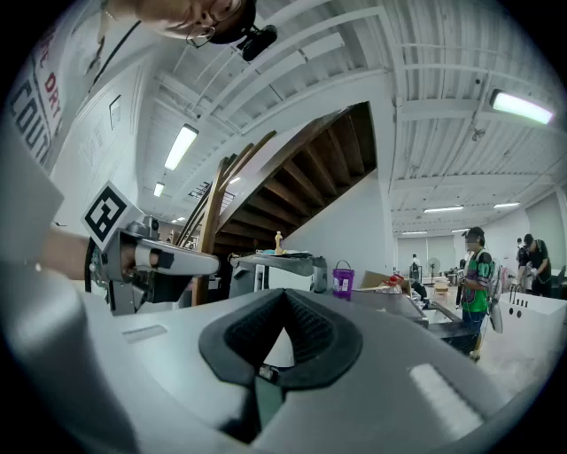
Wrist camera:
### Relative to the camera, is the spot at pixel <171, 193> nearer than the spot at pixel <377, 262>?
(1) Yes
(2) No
2

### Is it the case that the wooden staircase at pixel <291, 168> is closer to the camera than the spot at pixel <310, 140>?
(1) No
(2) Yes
1

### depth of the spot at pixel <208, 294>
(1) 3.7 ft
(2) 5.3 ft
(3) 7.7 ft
2

